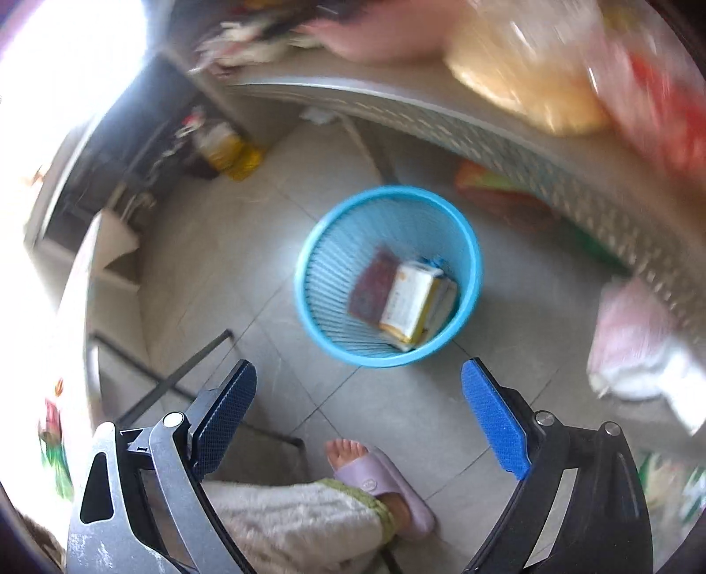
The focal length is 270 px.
Operator: Okay, how far behind point (540,186) does point (482,330) sit?
[a] 11.6 inches
[b] 6.9 inches
Robot: [a]
Operator: Measure how far point (263,120) and point (379,456) are from each other.
[a] 27.5 inches
[b] 42.7 inches
Robot: [b]
Operator: What is the distance between the camera and point (379,456)?
[a] 17.5 inches
[b] 27.9 inches
Robot: [a]
